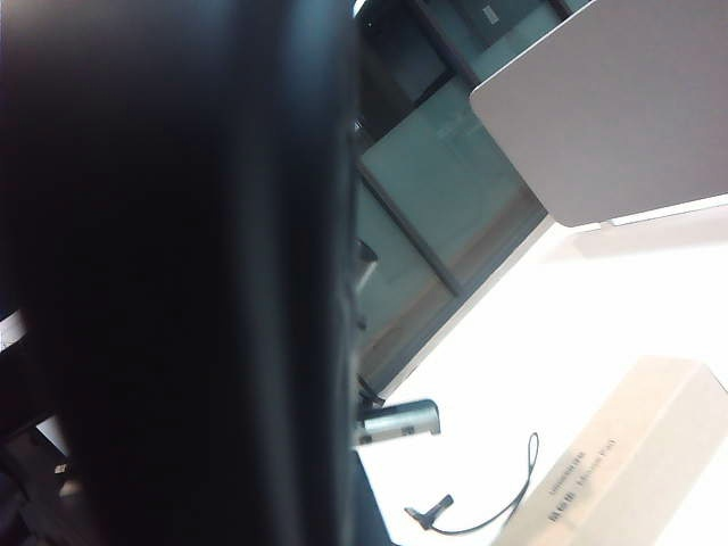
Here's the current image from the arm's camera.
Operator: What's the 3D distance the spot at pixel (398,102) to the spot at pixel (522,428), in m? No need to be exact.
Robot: 2.80 metres
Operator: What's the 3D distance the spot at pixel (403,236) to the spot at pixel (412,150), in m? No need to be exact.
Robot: 0.53 metres
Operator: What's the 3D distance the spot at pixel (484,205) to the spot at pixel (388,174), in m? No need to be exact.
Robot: 0.64 metres
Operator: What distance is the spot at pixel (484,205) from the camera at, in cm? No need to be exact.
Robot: 326 centimetres
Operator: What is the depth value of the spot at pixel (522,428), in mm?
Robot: 653 millimetres
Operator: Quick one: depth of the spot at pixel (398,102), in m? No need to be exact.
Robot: 3.17 metres
